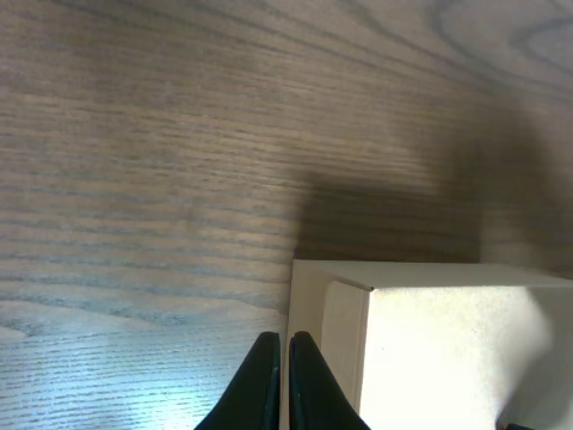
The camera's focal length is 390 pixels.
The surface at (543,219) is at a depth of thirty-nine centimetres.
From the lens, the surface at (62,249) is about twenty-three centimetres away.
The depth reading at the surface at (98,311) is twenty-four centimetres.
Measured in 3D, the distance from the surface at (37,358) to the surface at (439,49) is thirty-eight centimetres.
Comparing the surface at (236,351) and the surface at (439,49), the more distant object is the surface at (439,49).
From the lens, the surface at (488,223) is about thirty-six centimetres away.
